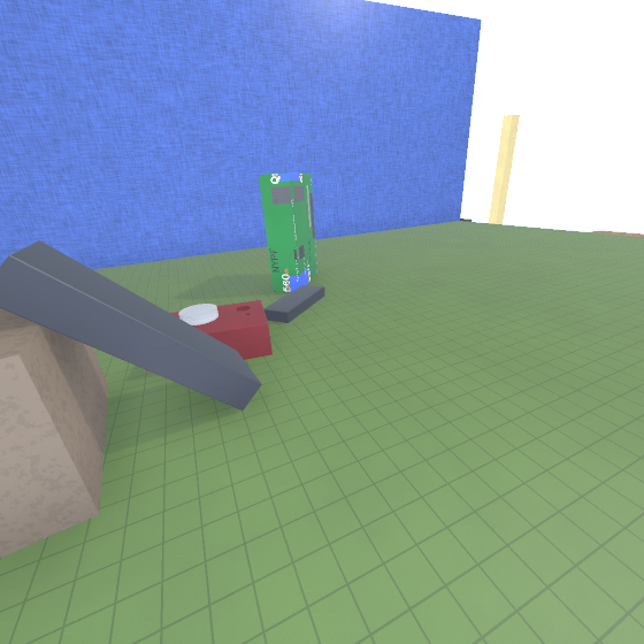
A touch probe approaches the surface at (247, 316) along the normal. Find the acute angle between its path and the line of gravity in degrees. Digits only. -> 3
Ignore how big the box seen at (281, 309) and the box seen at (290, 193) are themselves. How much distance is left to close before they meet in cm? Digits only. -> 0.9
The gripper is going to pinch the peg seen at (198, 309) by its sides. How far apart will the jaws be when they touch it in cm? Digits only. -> 3.2
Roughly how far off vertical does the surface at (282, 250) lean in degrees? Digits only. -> 0
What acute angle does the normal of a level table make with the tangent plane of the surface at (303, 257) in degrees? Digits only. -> 0
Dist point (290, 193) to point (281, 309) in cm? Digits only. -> 14.6
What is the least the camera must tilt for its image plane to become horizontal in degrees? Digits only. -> 67
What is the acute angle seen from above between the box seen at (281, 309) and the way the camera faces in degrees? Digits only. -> 27
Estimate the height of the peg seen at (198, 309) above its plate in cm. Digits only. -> 0.8
